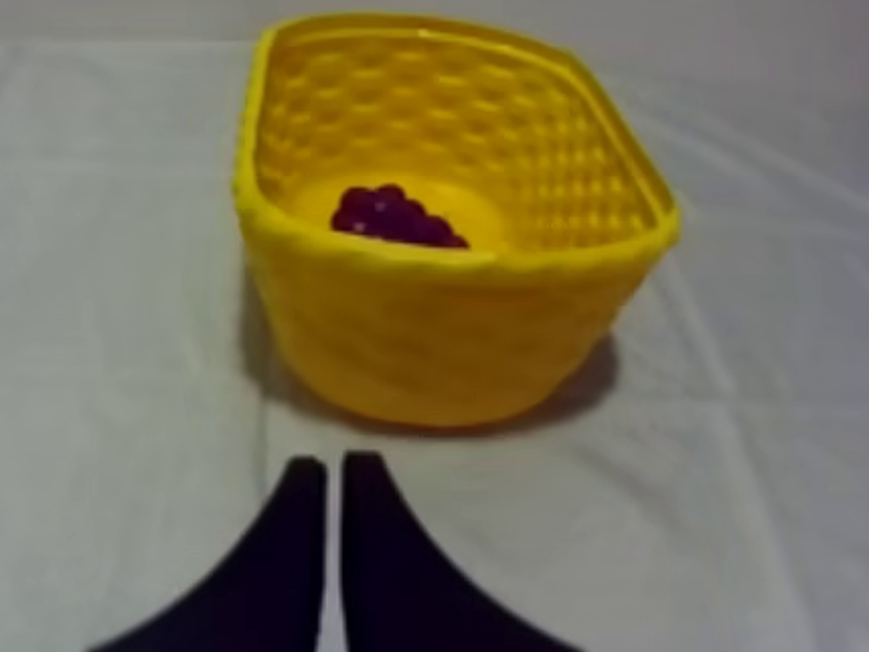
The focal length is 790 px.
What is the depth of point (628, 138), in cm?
34.8
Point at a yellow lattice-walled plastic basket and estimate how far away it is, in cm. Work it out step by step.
Location: (432, 333)
Endpoints: (235, 198), (666, 252)
Span in pixels = sqrt((666 - 235)^2 + (252 - 198)^2) = 434 px
Real span ≈ 16.4 cm
Distance = focal length * real span / span in pixels = 790 * 16.4 / 434 = 29.9 cm
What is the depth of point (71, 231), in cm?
42.4
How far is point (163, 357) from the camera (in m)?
0.36
